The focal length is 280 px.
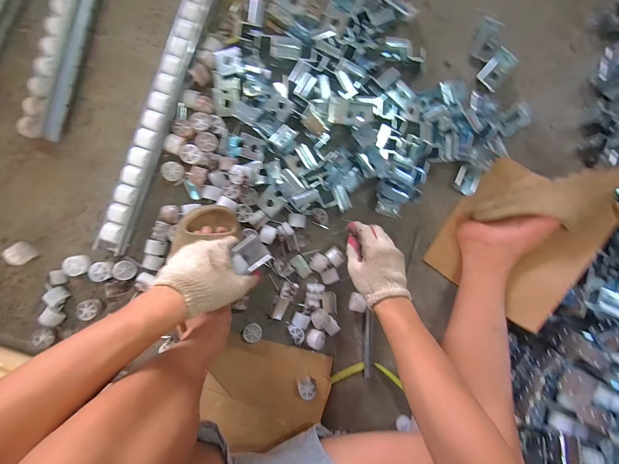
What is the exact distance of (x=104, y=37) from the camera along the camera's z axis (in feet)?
1.719

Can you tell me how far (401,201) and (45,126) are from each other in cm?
65.8

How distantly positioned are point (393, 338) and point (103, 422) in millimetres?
331

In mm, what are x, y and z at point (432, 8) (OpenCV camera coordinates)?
(280, -509, 645)

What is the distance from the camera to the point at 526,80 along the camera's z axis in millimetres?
638

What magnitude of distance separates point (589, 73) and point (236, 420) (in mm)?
1069

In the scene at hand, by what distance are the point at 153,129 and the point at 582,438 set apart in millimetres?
933

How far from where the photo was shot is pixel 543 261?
545 mm

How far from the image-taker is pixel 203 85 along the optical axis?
0.544 meters

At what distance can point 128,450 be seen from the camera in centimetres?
21.4

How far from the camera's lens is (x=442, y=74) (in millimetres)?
635

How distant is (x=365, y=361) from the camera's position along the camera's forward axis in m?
0.579

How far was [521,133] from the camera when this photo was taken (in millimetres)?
667

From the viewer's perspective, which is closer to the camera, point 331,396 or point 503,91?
point 331,396

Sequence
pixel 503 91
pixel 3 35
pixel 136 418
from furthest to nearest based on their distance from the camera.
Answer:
pixel 503 91 > pixel 3 35 > pixel 136 418

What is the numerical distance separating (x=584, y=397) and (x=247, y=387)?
1.847 feet

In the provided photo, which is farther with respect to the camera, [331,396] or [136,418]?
[331,396]

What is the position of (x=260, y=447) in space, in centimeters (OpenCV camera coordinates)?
(-9.1, 40.2, 52.6)

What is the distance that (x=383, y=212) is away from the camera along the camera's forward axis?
564mm

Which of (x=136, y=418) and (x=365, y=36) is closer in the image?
(x=136, y=418)

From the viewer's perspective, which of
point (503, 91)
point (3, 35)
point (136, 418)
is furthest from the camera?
point (503, 91)

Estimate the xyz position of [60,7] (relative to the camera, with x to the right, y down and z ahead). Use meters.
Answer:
(-0.429, -0.387, 0.487)

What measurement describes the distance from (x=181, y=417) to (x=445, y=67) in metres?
0.791
